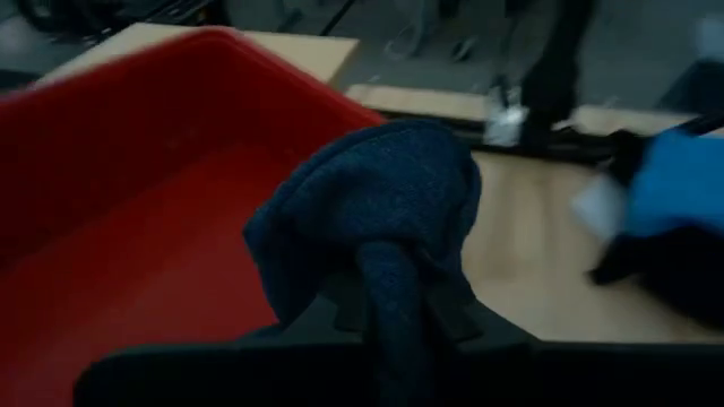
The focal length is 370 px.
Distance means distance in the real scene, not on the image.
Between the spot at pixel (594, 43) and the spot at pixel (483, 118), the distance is 2700mm.
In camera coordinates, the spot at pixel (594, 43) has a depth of 2736mm.
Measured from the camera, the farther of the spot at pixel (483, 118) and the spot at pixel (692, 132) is the spot at pixel (483, 118).
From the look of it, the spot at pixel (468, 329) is 62mm from the camera.
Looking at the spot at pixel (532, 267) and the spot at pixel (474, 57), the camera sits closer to the spot at pixel (532, 267).
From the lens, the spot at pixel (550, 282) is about 503mm away.
